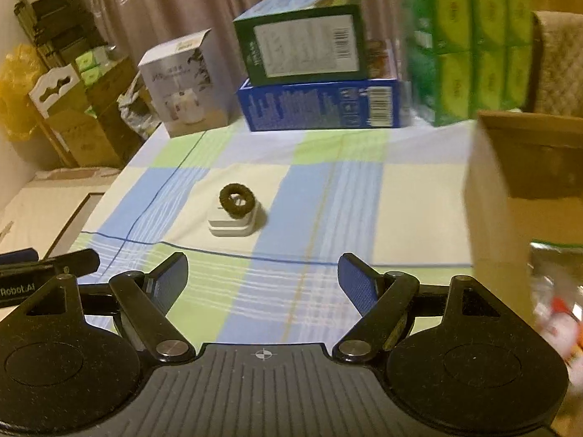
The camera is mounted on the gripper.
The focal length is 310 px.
Checking: how far is the blue box near (378, 101) from my camera right now? Reply in plain English. Answer: About 46.4 cm from the camera.
How about the brown hair scrunchie, does it exceed 2 cm across? Write 1 for yes and 0 for no. Answer: 1
Does the cardboard box near (181, 69) or the green box near (300, 33) sit farther from the camera? Reply in plain English. Answer: The cardboard box is farther.
